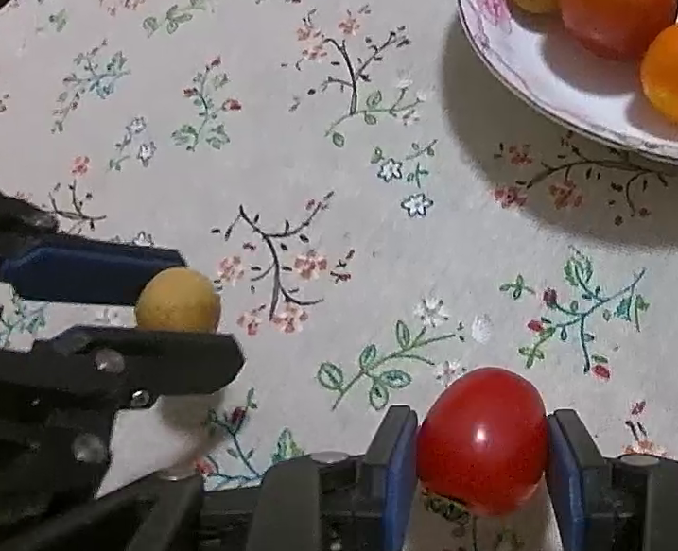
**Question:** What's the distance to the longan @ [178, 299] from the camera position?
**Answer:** About 0.183m.

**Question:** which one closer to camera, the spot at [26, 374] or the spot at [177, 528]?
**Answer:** The spot at [177, 528].

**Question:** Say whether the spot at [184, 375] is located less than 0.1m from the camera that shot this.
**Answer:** Nope.

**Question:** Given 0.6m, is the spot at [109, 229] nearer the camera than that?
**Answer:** Yep.

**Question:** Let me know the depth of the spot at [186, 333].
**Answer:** About 0.173m.

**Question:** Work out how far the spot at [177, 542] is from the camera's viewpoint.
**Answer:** About 0.079m.

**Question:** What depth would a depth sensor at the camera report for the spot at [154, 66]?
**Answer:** About 0.316m.

